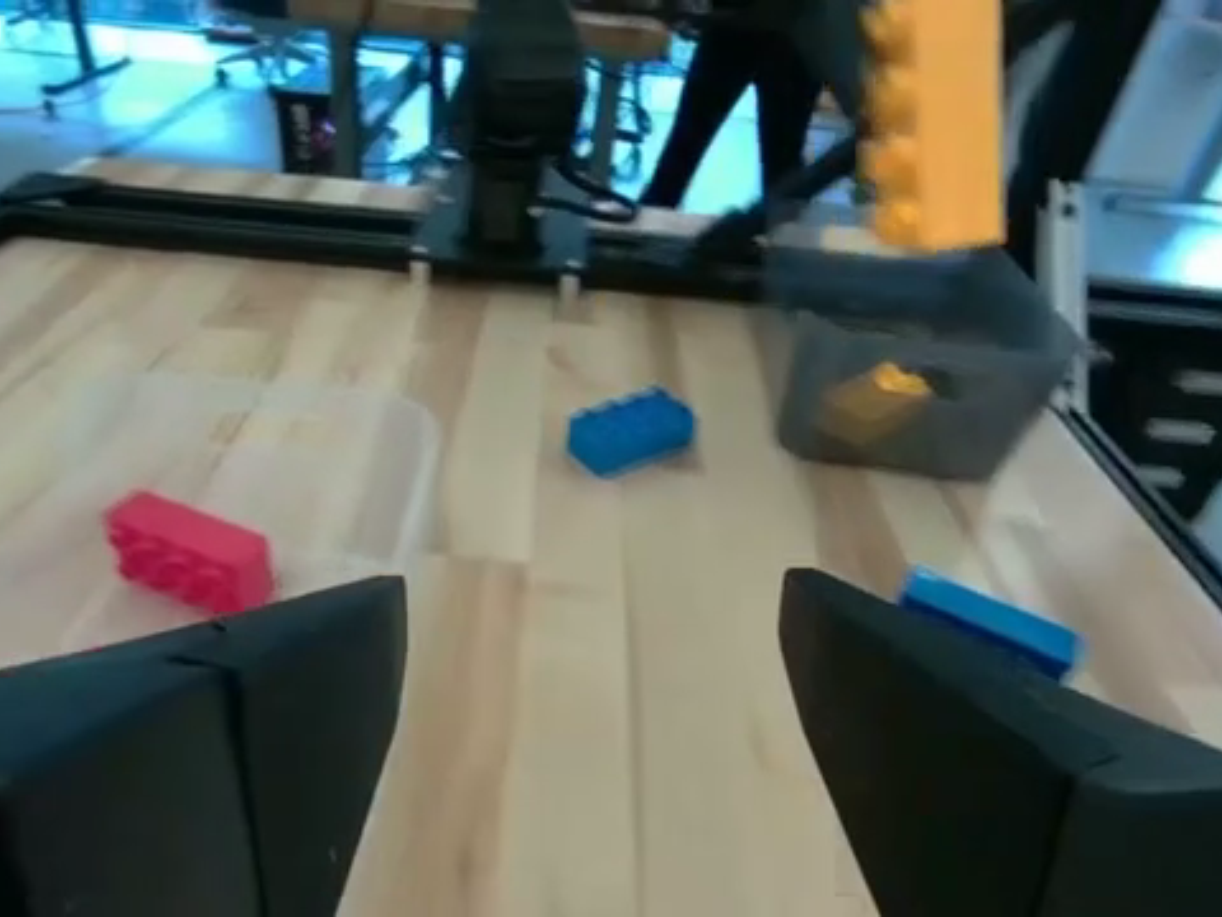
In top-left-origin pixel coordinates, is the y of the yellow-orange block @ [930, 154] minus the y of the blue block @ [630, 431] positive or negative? Negative
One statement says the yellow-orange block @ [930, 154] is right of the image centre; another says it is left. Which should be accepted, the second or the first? The first
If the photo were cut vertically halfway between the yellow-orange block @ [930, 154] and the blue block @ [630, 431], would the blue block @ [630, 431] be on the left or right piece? Left
